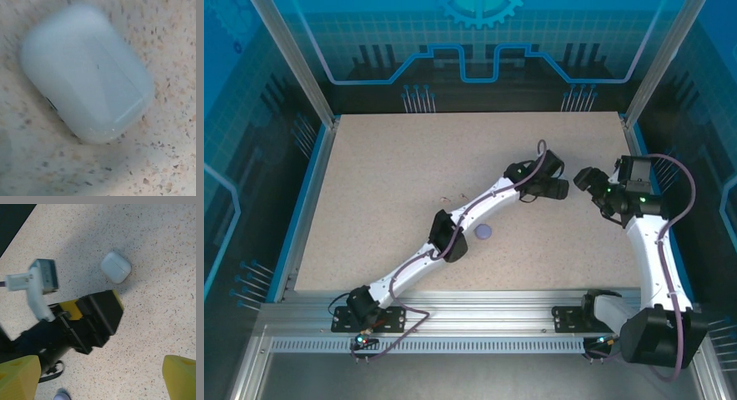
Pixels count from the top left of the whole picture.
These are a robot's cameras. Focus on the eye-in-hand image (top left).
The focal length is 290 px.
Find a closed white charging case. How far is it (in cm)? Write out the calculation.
Pixel: (87, 74)
Edge pixels: (45, 19), (130, 125)
Size in the image = sqrt((130 - 45)**2 + (125 - 19)**2) = 136 px
Physical size ~ 5.8 cm
Depth = focal length * physical size / size in the image = 290 * 5.8 / 136 = 12.4 cm
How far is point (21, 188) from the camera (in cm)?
12.4
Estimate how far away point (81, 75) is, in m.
0.118
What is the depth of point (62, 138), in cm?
13.3
